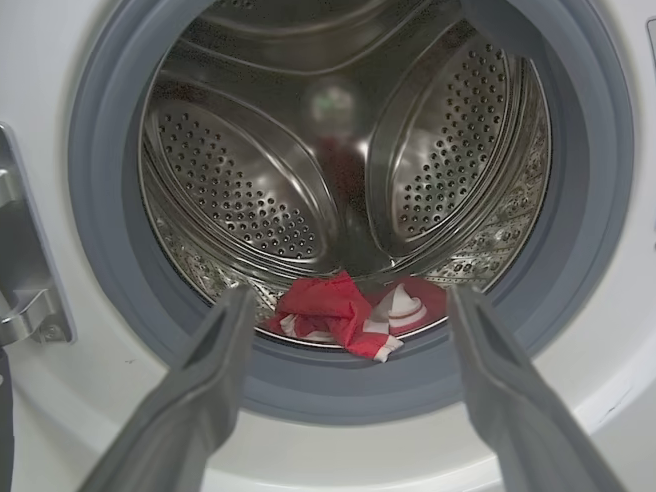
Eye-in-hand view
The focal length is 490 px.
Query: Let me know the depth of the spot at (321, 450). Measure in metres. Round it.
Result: Around 0.39 metres.
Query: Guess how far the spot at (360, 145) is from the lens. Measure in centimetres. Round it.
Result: Around 67 centimetres.
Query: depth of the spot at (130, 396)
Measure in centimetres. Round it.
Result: Around 37 centimetres.
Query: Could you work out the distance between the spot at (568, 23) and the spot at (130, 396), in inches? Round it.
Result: Around 15 inches.
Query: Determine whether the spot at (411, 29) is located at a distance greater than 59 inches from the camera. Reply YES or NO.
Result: NO.
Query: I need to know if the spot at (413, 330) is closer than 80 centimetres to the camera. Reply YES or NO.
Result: YES.
